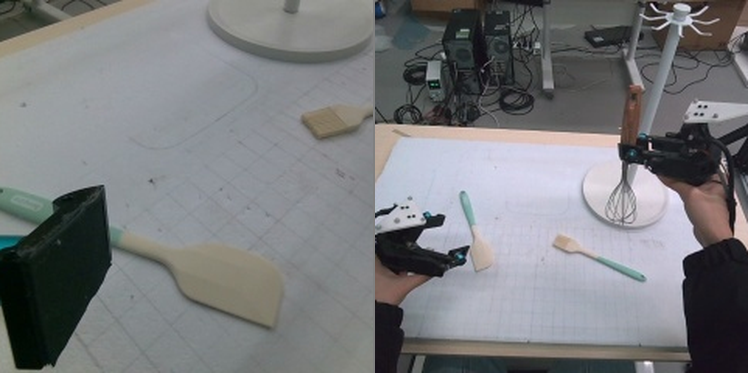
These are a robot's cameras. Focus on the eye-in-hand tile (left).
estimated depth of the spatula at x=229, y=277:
20.3 cm.
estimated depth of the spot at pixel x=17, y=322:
6.6 cm.
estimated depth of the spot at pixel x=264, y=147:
27.5 cm.
